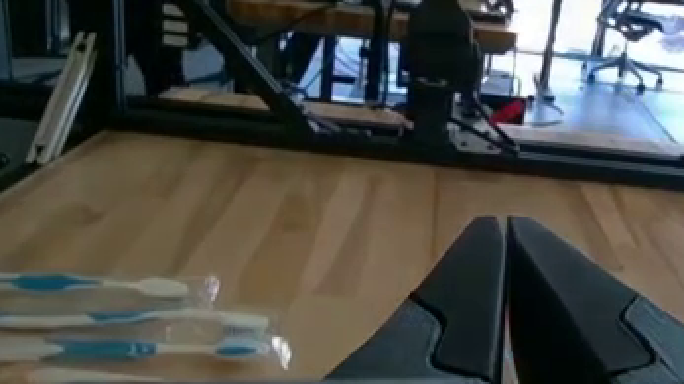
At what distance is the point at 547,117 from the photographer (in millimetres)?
3378

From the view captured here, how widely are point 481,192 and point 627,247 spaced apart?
0.530 feet

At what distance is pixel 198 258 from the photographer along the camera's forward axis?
1.704 ft

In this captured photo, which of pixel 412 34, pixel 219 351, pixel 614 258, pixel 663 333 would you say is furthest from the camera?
pixel 412 34

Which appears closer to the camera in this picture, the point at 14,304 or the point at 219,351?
the point at 219,351

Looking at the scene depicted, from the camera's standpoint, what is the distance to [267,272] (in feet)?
1.659

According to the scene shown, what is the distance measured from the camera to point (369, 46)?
1.648 m

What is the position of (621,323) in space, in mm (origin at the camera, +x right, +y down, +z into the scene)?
(30, 14, 66)

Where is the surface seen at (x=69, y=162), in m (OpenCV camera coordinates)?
(-0.257, -0.030, 0.669)

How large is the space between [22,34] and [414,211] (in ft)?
12.329

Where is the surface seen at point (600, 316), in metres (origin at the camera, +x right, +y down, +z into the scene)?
(0.028, 0.014, 0.068)

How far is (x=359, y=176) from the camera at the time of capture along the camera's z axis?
0.682m

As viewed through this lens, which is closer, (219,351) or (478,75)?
(219,351)

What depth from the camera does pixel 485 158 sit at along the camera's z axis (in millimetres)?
712

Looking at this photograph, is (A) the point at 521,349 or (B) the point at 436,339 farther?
(A) the point at 521,349

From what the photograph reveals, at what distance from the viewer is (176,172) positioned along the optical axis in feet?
2.177

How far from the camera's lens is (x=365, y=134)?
0.733 m

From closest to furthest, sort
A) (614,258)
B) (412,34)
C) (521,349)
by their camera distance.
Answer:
1. (521,349)
2. (614,258)
3. (412,34)

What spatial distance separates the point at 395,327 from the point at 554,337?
2.1 cm

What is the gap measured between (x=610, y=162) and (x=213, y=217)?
45.3cm

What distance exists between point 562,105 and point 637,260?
3382 mm

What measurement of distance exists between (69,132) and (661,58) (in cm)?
399.9

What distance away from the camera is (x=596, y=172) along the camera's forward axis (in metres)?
0.699
